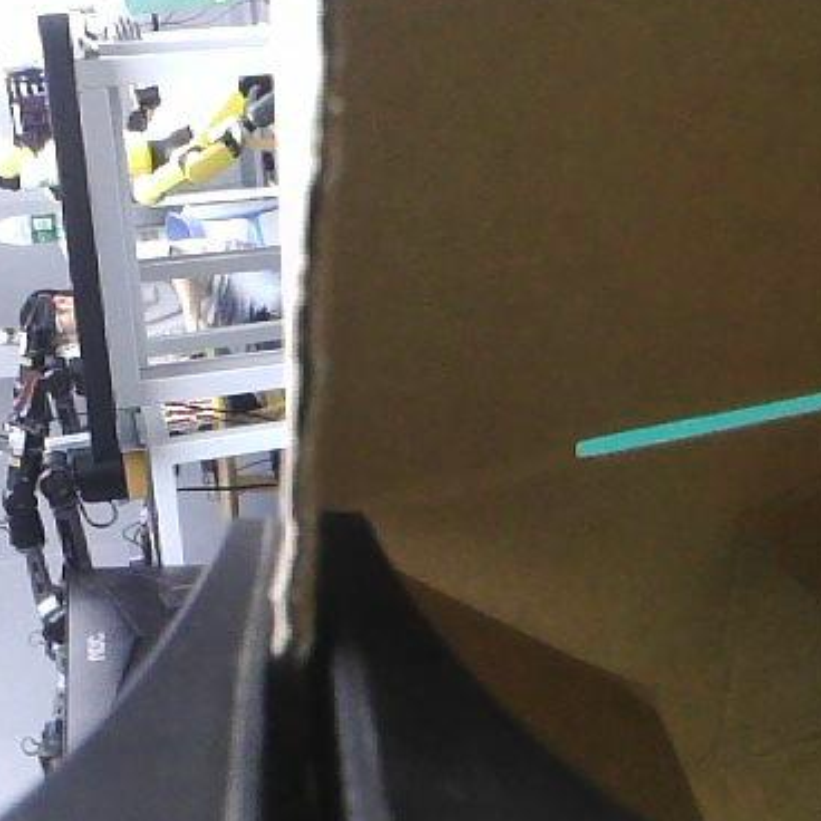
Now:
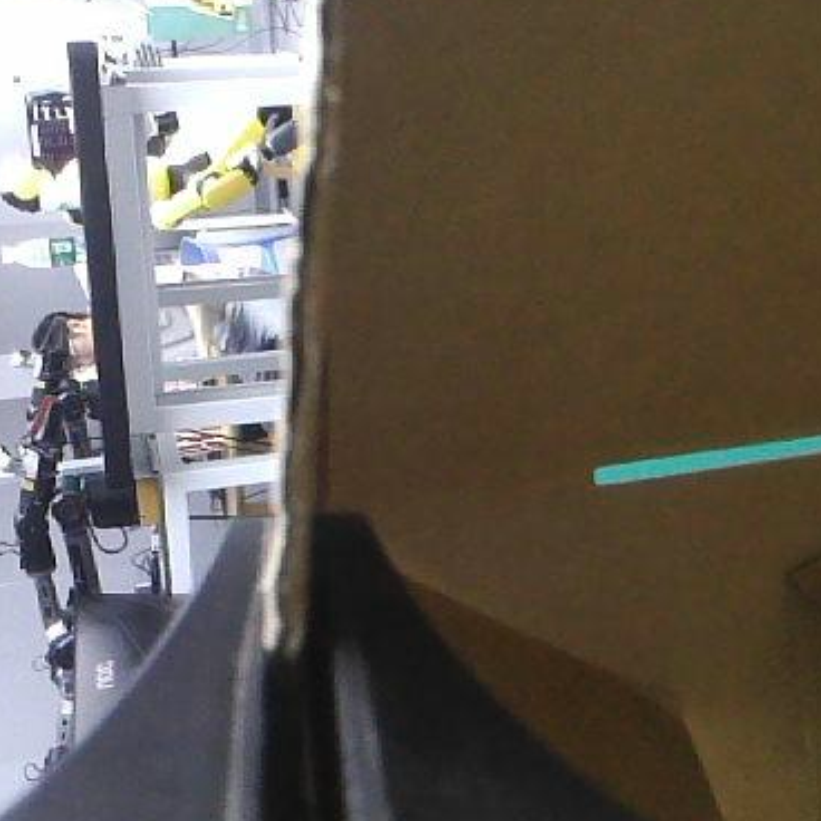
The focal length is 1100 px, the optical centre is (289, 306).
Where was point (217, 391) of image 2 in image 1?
[205, 363]
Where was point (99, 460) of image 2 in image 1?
[85, 436]
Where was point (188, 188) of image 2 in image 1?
[170, 163]
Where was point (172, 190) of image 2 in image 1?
[154, 165]
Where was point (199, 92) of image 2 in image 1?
[179, 65]
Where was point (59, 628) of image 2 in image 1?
[51, 602]
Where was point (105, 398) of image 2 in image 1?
[90, 375]
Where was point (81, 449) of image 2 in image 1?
[69, 425]
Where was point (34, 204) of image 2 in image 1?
[16, 182]
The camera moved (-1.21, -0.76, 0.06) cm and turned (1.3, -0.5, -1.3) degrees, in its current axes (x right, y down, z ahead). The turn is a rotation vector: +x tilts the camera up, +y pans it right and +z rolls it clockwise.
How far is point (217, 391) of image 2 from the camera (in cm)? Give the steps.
In image 1: (205, 363)
Lens distortion: small
Corrected for the turn = (205, 363) rotated by (-1.3, 0.5, 1.3) degrees = (213, 386)
Parallax in y = 386 − 391 = -5 px, too small to triangulate
Estimated depth ≈ 207.1 cm
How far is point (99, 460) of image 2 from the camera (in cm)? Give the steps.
In image 1: (85, 436)
Lens distortion: small
Corrected for the turn = (85, 436) rotated by (-1.3, 0.5, 1.3) degrees = (91, 457)
Parallax in x = 91 − 99 = -8 px, too small to triangulate
Estimated depth ≈ 203.0 cm
